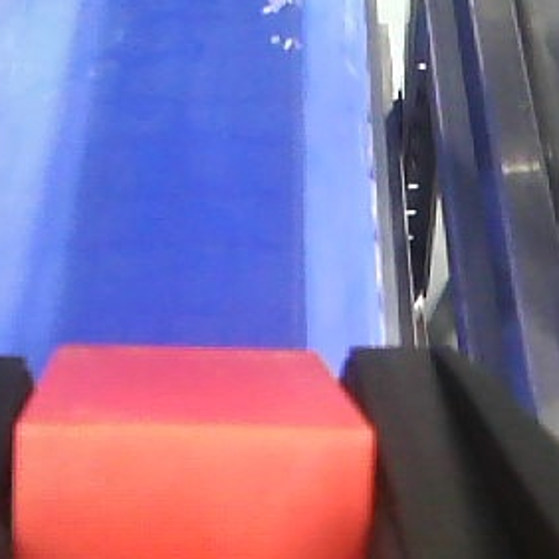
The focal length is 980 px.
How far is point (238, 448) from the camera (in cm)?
8.8
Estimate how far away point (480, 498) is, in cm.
8.5
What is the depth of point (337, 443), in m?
0.090
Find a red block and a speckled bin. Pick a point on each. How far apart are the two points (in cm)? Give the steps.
Red block: at (195, 502), depth ~ 8.9 cm
Speckled bin: at (334, 106), depth ~ 28.2 cm
Offset in the image plane ~ 6.2 cm
Depth offset = 28.2 - 8.9 = 19.3 cm
Distance = sqrt(offset in the image plane**2 + depth offset**2) = sqrt(6.2**2 + 19.3**2) = 20.3 cm
